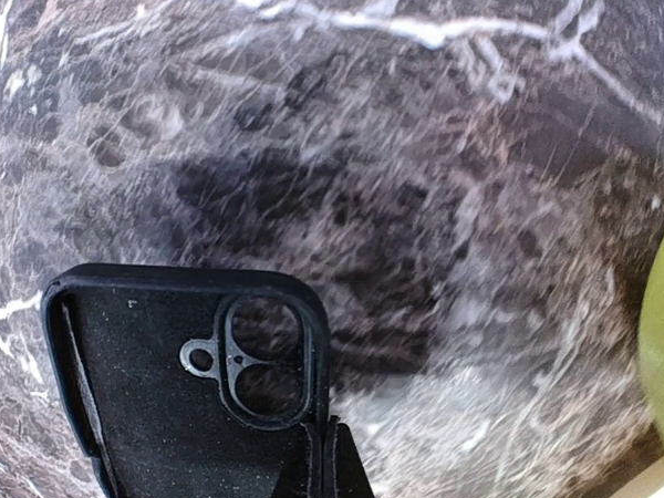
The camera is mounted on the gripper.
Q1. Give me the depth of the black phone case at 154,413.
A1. Approx. 9.4 cm.

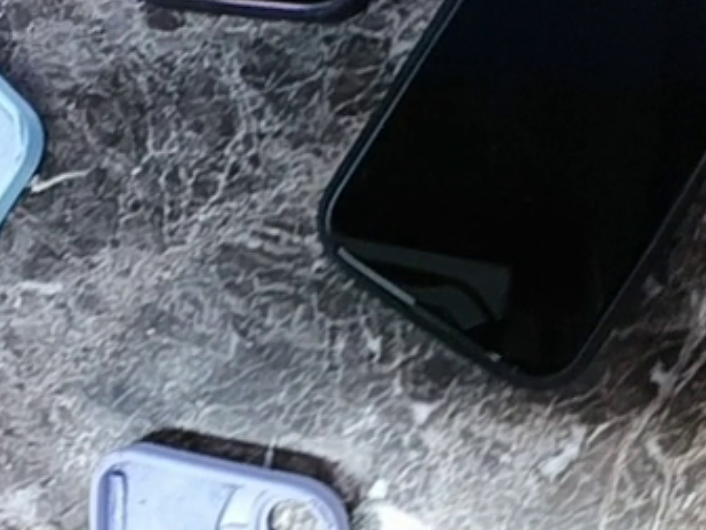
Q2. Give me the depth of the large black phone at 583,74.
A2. Approx. 15.9 cm.

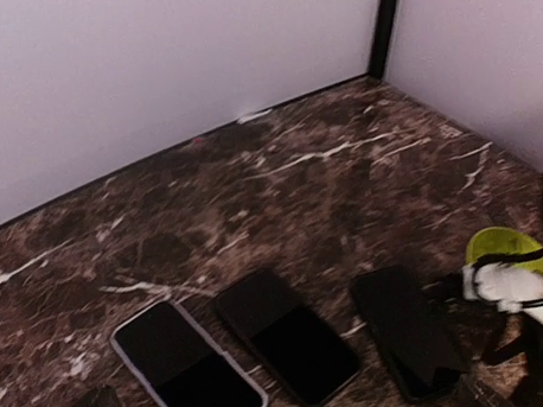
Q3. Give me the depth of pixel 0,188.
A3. Approx. 46.0 cm.

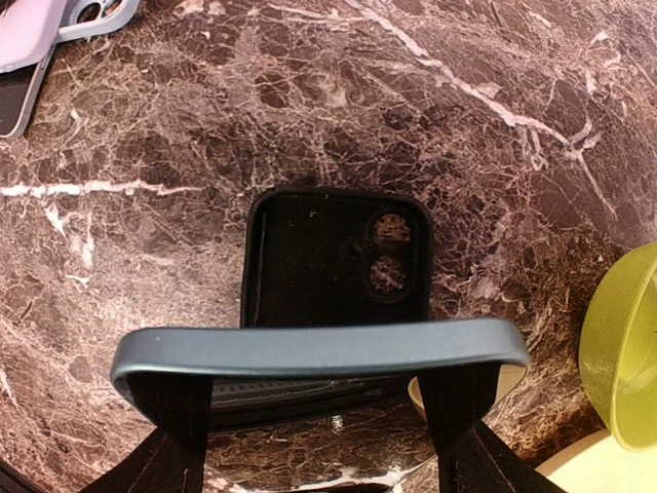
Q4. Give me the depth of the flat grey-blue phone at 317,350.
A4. Approx. 4.6 cm.

